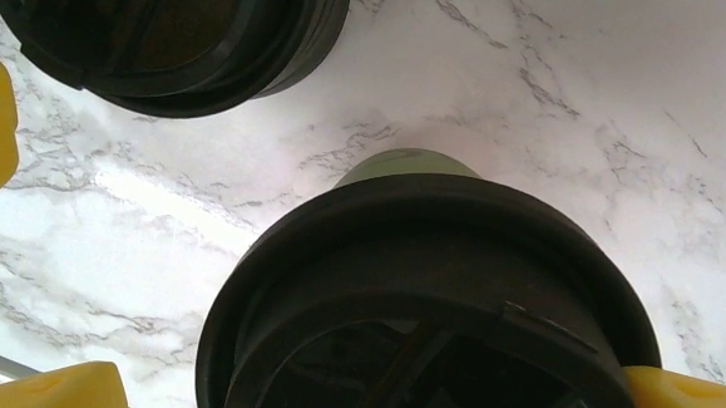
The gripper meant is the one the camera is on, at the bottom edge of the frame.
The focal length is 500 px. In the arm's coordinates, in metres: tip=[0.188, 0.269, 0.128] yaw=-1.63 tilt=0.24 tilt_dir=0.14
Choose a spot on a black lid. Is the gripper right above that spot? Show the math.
Black lid: at (423, 335)
Going straight down, the gripper lands at: (366, 389)
Offset right in the picture ≈ 0.010 m
Offset up in the picture ≈ 0.017 m
Picture right, in the arm's axes = (cos(yaw), sin(yaw)) = (cos(-1.63), sin(-1.63)) = (-0.059, -0.998)
Picture up, in the arm's axes = (-sin(yaw), cos(yaw)) = (0.998, -0.059)
Move = offset right · picture right + offset up · picture up = 0.010 · (-0.059, -0.998) + 0.017 · (0.998, -0.059) = (0.016, -0.011) m
New position = tip + move = (0.188, 0.269) + (0.016, -0.011) = (0.204, 0.258) m
Distance to move = √(0.016² + (-0.011)²) = 0.019 m
Lined up (within 0.02 m)? 0.019 < 0.02, so yes
